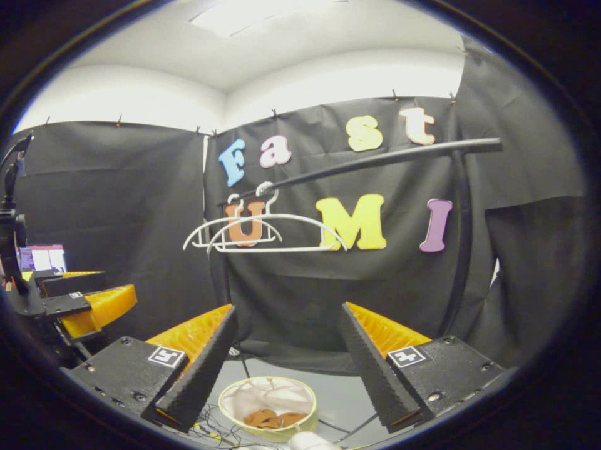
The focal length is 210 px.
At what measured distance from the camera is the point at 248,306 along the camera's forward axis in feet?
3.90

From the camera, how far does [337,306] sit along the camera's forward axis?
101.4 centimetres

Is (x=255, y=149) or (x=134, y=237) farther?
(x=255, y=149)

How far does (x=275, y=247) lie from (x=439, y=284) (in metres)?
0.97

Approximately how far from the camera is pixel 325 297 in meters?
1.04

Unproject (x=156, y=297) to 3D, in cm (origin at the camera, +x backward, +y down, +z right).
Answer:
(-99.3, 53.6, -93.5)

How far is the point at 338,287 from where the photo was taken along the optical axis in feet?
3.34

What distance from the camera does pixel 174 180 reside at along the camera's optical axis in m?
1.16

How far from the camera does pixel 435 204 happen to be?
86.0 cm

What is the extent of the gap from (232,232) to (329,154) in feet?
2.69

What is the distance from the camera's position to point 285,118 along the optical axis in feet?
4.04

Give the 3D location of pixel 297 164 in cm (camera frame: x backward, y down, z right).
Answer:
(-116.2, -41.6, -1.3)

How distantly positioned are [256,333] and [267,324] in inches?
5.65

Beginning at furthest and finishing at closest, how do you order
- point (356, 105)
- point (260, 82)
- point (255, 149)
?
point (260, 82)
point (255, 149)
point (356, 105)

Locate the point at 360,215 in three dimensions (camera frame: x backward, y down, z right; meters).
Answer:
(-0.994, -0.057, 0.305)

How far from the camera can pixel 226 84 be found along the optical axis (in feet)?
6.26

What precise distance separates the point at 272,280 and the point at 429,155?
1092 mm

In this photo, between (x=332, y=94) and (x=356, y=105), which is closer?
(x=356, y=105)

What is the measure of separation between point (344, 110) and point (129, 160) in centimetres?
146.4

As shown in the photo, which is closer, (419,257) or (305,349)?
(419,257)

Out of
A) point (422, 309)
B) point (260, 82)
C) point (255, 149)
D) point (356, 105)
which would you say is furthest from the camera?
point (260, 82)

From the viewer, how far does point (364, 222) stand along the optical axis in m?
0.98

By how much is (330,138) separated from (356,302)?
3.529 feet
